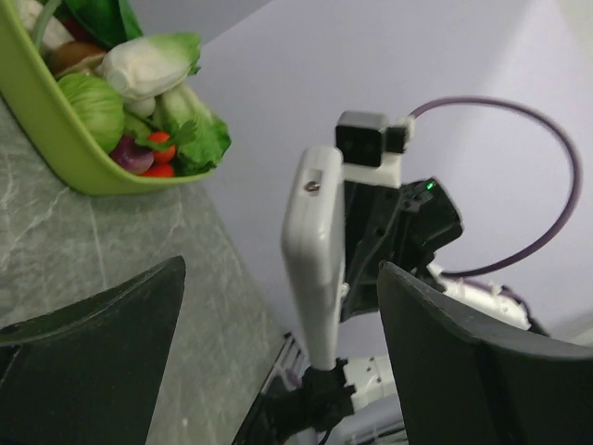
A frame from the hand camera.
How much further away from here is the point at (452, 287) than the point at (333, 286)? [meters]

about 0.287 m

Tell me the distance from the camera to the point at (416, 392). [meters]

about 0.106 m

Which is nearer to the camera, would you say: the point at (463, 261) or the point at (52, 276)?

the point at (52, 276)

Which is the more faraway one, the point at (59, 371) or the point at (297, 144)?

the point at (297, 144)

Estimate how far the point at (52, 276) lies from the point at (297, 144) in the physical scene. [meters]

about 0.601 m

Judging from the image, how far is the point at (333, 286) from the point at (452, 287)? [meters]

about 0.340 m

